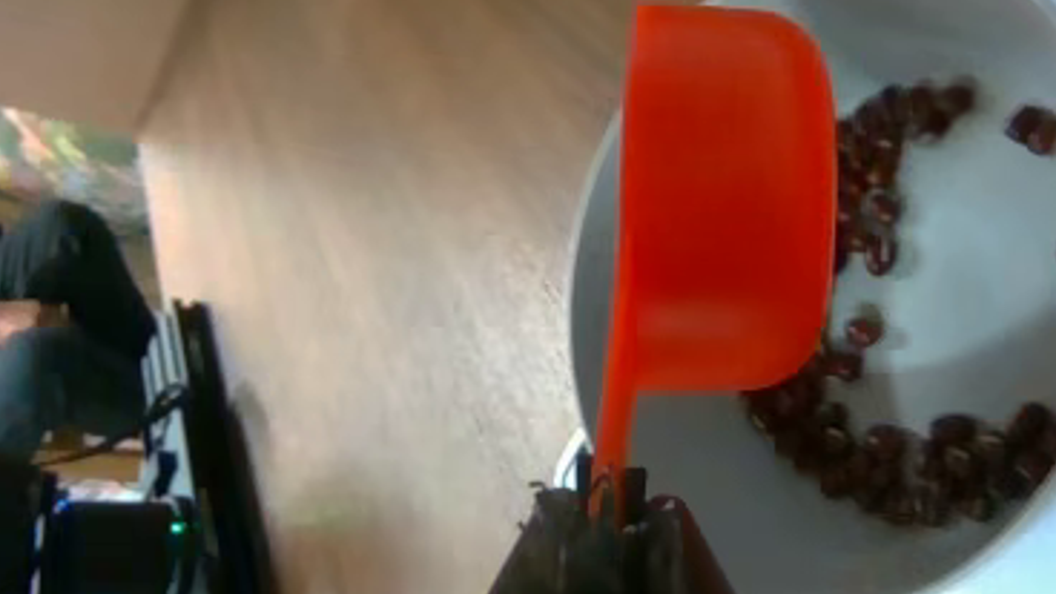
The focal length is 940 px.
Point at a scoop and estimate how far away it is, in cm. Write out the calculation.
Position in the image: (724, 276)
Edge pixels: (618, 242), (832, 260)
Size in the image = √((832 − 618)² + (260 − 242)²) = 215 px
Actual size ≈ 2.6 cm
Depth = focal length × actual size ÷ size in the image = 940 × 2.6 ÷ 215 = 11.4 cm
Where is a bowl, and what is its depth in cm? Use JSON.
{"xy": [913, 10], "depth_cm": 18.3}
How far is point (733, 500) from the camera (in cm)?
18.7
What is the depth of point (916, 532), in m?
0.18
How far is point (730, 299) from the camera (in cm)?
10.8
